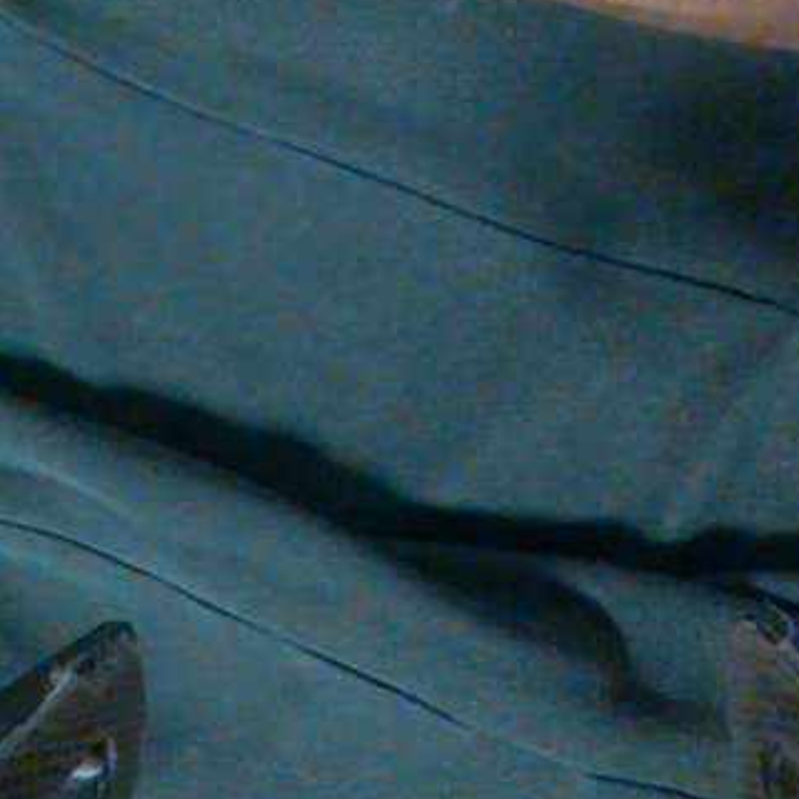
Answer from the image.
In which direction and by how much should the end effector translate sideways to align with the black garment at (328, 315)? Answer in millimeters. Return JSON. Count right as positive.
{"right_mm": -27}

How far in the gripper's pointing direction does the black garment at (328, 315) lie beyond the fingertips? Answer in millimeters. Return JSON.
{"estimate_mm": 124}

